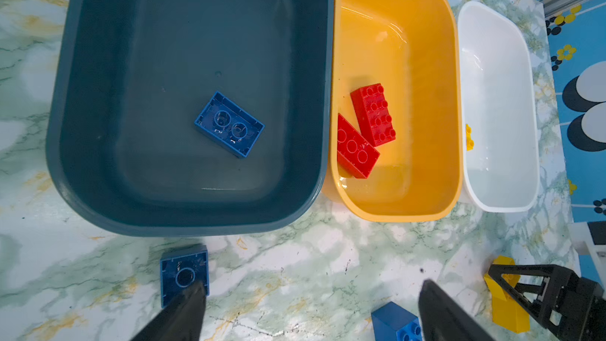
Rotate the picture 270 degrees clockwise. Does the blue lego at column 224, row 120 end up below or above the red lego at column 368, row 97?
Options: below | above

below

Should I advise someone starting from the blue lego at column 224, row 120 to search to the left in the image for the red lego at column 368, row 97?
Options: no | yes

no

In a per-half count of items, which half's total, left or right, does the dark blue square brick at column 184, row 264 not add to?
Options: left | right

right

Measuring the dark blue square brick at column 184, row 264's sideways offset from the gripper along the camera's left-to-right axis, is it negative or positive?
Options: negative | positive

negative

